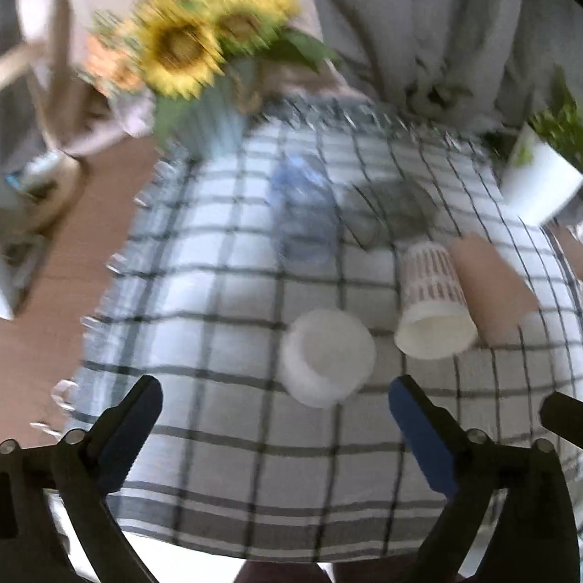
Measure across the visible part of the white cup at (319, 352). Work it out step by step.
Physical size ~ 6.2 cm
Endpoints: (291, 324), (357, 389)
Size in the image = sqrt((357 - 291)**2 + (389 - 324)**2) = 93 px
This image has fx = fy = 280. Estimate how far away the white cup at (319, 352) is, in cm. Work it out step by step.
Distance from the camera = focal length * physical size / size in the image = 280 * 6.2 / 93 = 18.7 cm
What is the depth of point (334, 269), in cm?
28.0
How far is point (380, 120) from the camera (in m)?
0.40
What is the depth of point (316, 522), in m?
0.17
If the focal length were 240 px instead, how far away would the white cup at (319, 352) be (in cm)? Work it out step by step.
Distance from the camera = focal length * physical size / size in the image = 240 * 6.2 / 93 = 16.0 cm
